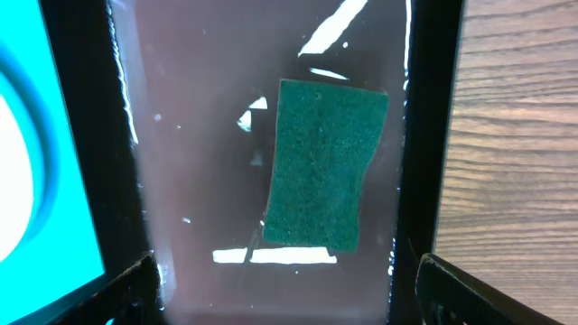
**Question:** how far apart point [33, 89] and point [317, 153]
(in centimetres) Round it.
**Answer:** 18 centimeters

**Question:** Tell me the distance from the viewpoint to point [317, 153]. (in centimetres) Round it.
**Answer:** 16 centimeters

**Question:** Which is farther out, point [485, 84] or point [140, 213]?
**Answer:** point [140, 213]

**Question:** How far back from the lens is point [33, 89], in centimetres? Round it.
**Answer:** 18 centimeters

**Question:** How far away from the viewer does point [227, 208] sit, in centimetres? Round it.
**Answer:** 20 centimeters

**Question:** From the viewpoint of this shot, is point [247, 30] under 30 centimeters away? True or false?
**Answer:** true

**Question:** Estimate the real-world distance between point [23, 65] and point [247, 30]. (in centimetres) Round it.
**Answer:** 14 centimeters

